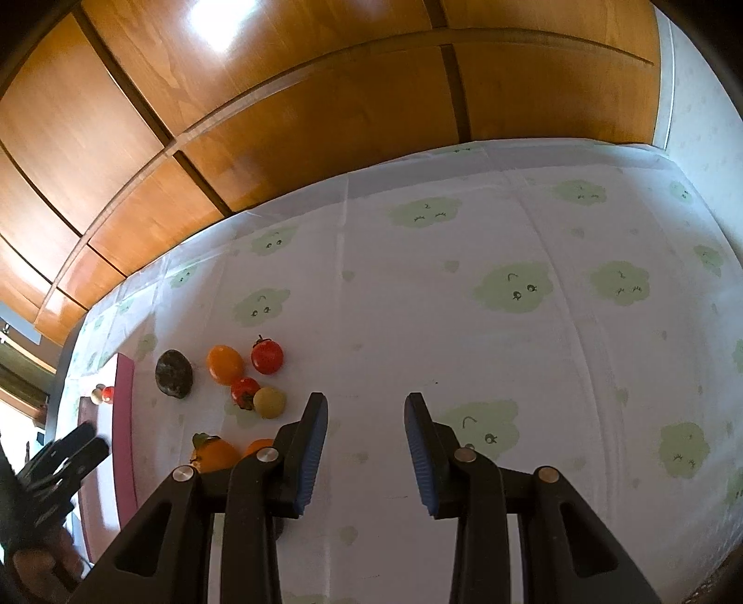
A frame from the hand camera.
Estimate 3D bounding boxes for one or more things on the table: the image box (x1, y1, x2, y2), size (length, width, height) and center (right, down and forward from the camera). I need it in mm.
- yellow round fruit: [253, 387, 287, 419]; [23, 20, 18]; [-79, 79, 204] mm
- small orange fruit: [206, 345, 245, 386]; [31, 31, 28]; [-129, 58, 229] mm

